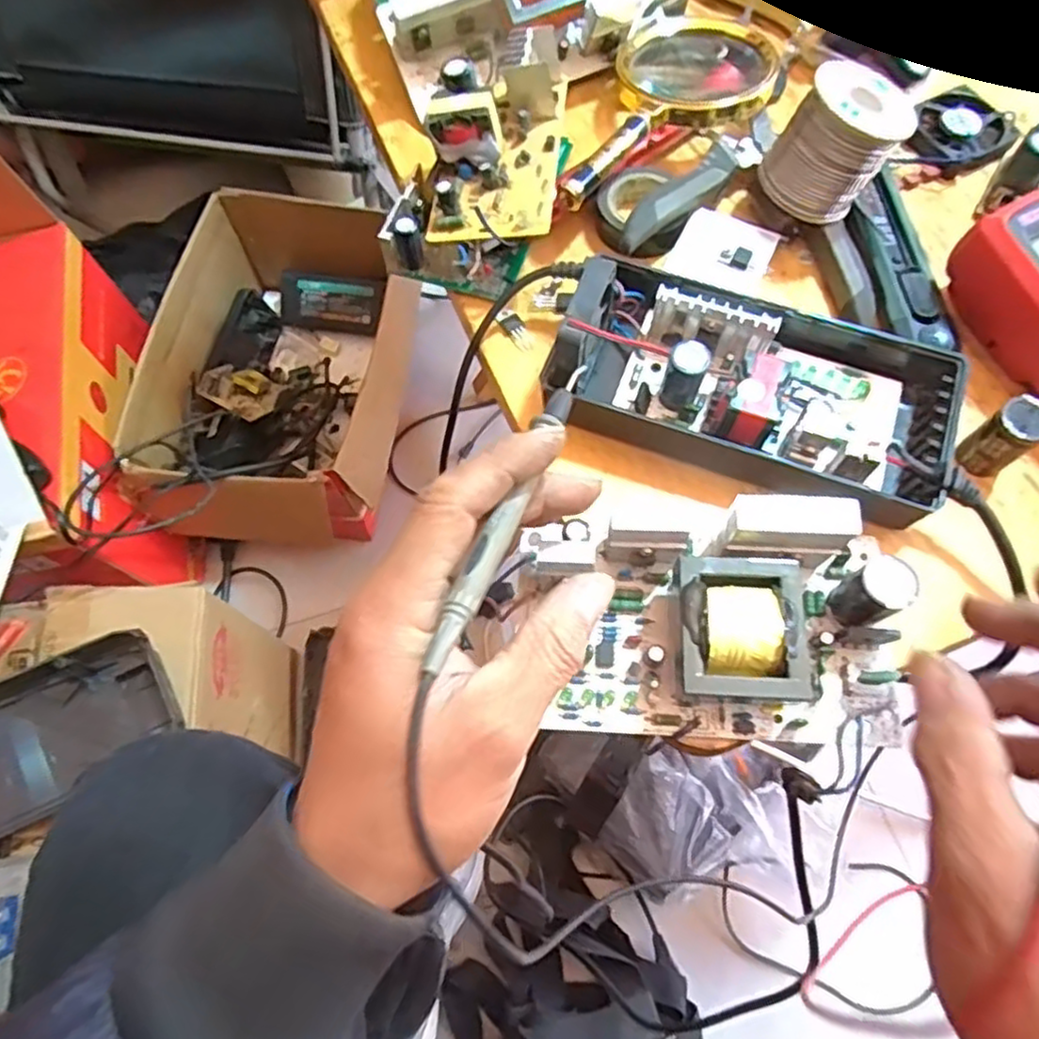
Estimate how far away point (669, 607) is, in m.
0.255
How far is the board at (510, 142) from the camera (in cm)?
35.6
